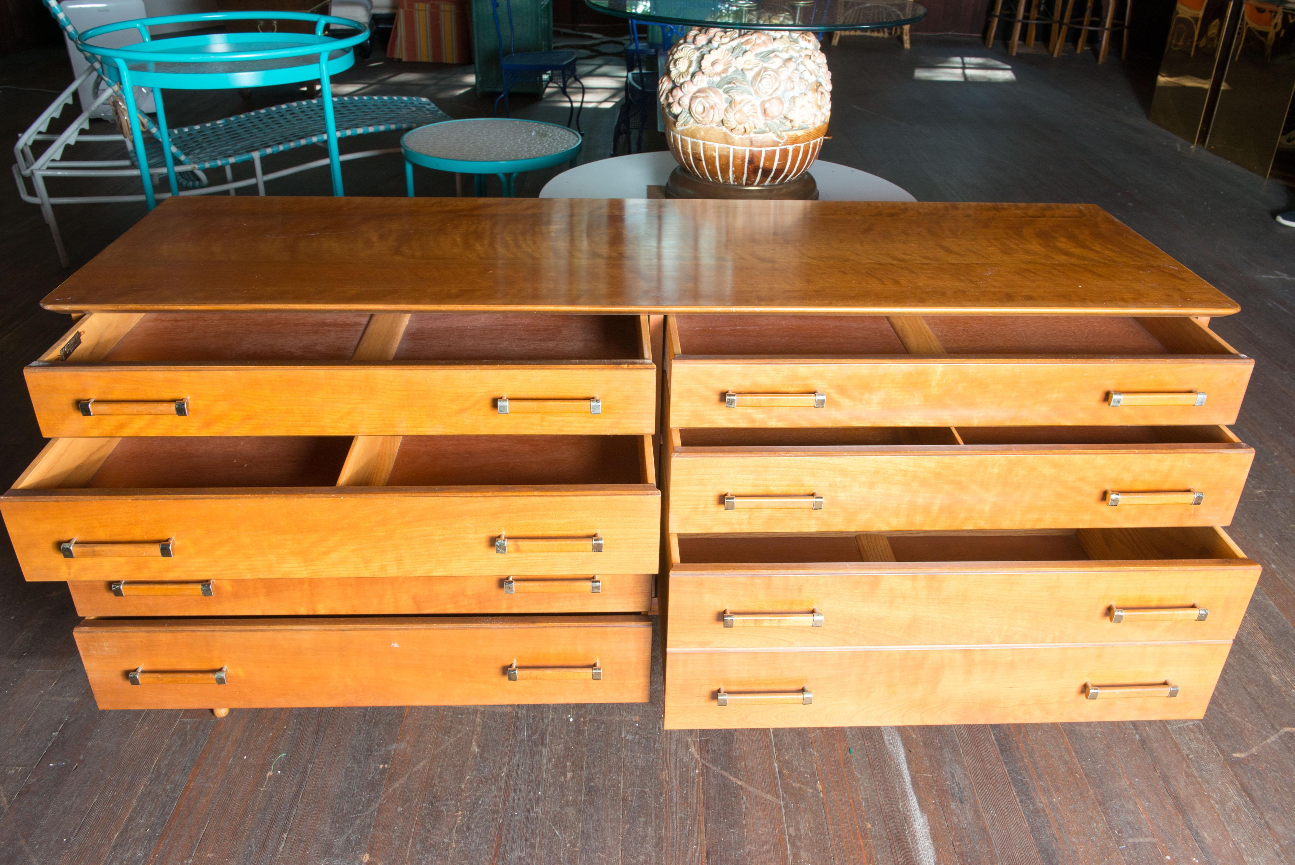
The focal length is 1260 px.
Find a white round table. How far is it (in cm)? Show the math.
Position in the image: (662, 163)
Edge pixels: (548, 181), (916, 200)
Size in the image = √((916 - 548)² + (200 - 181)²) = 368 px
Real size ≈ 81.6 cm
Depth = focal length · real size / size in the image = 1260 · 81.6 / 368 = 279.4 cm
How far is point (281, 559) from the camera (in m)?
2.001
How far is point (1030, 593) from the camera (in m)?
2.026
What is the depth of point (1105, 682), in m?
2.130
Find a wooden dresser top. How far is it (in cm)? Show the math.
Position in the image: (641, 259)
Edge pixels: (70, 277), (1231, 305)
Size in the image = √((1231 - 70)² + (305 - 277)²) = 1161 px
Real size ≈ 191.4 cm
Depth = focal length · real size / size in the image = 1260 · 191.4 / 1161 = 207.7 cm
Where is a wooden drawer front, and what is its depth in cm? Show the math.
Position in the image: (342, 398)
Edge pixels: (31, 398), (653, 398)
Size in the image = 653 - 31 = 622 px
Real size ≈ 95.3 cm
Depth = focal length · real size / size in the image = 1260 · 95.3 / 622 = 193.1 cm
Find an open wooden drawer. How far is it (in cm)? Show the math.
Position in the image: (347, 374)
Edge pixels: (26, 374), (653, 374)
Size in the image = 653 - 26 = 627 px
Real size ≈ 96.9 cm
Depth = focal length · real size / size in the image = 1260 · 96.9 / 627 = 194.7 cm
